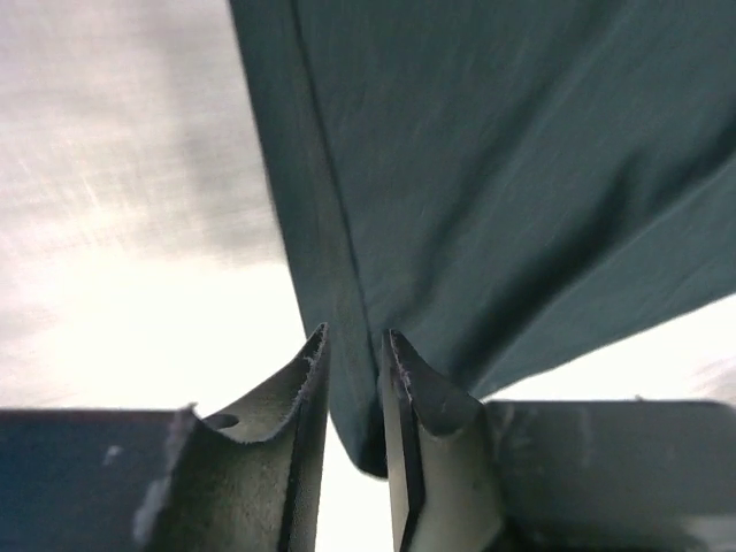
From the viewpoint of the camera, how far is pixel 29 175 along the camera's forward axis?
0.122 meters

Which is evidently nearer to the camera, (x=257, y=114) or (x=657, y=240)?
(x=257, y=114)

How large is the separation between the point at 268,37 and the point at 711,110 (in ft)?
0.682

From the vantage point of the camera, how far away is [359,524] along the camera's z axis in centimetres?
30.7

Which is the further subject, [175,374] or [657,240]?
[657,240]

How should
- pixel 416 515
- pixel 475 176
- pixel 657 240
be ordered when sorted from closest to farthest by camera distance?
pixel 416 515 → pixel 475 176 → pixel 657 240

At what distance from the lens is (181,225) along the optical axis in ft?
0.479

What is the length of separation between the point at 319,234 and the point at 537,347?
0.540 feet

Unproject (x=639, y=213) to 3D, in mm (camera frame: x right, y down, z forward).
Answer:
(135, -33, 223)

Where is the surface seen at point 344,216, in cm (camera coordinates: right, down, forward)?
(-0.9, -2.3, 16.6)

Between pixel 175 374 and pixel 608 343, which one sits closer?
pixel 175 374

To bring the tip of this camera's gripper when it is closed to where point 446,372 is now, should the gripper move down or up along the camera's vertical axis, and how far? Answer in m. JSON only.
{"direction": "down", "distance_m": 0.032}

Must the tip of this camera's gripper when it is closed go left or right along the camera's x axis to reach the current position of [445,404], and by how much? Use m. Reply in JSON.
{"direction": "right", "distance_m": 0.017}

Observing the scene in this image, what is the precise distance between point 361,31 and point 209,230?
0.079m

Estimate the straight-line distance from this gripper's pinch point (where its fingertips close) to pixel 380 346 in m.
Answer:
0.065

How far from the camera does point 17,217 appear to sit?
4.96 inches

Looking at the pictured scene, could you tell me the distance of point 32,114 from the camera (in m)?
0.115

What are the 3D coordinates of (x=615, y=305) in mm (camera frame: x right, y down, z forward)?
(152, 16, 276)

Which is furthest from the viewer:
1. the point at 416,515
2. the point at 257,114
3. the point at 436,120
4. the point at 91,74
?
the point at 436,120

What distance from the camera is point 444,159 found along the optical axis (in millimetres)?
168

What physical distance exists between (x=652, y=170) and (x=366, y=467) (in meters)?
0.213

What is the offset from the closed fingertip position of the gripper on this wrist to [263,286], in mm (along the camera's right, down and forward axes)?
(-37, -15, 22)

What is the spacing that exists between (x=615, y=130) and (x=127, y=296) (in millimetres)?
206

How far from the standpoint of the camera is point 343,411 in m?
0.225

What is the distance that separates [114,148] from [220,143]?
29 millimetres

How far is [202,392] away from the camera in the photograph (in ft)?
0.617

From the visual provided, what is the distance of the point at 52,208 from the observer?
12.8cm
